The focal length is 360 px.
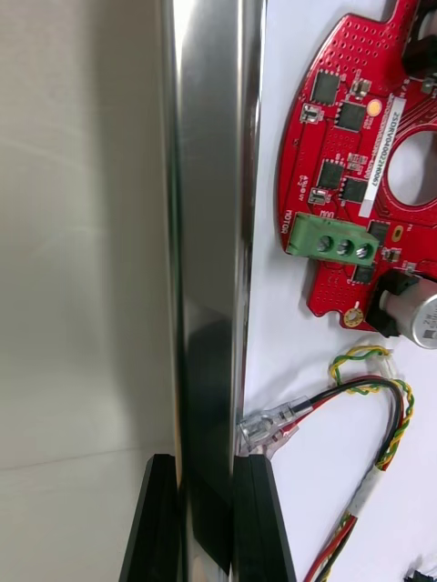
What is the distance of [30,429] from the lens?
4.10 inches

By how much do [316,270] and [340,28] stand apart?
0.209 feet

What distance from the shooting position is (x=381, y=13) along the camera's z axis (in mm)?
89

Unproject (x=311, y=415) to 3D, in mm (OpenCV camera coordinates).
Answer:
(39, 48, 138)

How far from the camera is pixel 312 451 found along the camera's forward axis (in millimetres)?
146

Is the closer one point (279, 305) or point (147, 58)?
point (147, 58)

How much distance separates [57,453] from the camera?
0.359 ft

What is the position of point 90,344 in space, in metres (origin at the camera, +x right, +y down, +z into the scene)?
(-0.033, 0.015, 0.099)

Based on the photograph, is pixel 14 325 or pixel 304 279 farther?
pixel 304 279

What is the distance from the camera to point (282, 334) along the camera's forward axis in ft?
0.407

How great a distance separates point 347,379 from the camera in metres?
0.134

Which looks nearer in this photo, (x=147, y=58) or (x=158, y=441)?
(x=147, y=58)

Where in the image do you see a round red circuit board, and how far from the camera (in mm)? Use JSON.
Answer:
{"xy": [351, 164], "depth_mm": 100}

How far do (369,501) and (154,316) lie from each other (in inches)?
5.76

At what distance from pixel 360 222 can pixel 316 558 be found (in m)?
0.167

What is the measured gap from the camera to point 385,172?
104mm

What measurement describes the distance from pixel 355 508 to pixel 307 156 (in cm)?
16.0

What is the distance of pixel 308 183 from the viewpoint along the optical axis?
0.099 metres
